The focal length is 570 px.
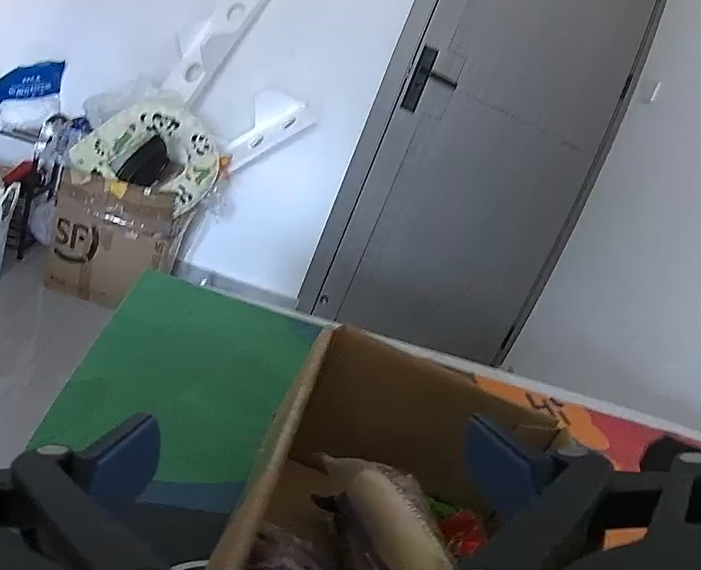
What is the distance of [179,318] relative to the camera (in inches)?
17.75

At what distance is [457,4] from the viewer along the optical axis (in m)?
1.696

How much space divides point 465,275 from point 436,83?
715 mm

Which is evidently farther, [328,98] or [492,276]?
[492,276]

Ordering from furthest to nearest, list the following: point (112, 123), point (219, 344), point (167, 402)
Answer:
point (112, 123)
point (219, 344)
point (167, 402)

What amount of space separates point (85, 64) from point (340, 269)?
117.0cm

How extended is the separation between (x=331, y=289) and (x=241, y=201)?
461 mm

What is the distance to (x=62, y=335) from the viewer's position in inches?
58.27

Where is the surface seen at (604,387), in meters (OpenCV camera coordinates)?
(0.774, 0.309, 1.571)

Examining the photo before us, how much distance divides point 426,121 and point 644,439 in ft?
4.802

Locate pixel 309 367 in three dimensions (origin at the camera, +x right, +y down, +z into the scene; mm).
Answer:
(-19, 38, 260)

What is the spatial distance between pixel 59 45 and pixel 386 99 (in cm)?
115.3

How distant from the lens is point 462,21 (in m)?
1.722

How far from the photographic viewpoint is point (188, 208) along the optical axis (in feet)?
5.271

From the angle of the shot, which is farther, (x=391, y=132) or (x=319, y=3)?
(x=391, y=132)

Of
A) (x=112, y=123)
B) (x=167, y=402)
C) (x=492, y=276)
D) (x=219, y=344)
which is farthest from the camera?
(x=492, y=276)

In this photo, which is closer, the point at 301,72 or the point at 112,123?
the point at 112,123

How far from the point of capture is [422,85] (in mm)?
1801

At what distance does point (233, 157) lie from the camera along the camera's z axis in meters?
1.739

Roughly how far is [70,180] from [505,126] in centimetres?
144.2

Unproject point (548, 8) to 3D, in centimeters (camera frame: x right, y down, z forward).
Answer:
(70.3, -95.8, 171.4)

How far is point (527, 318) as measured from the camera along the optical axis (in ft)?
7.060

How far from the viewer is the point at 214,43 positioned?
160.5 cm
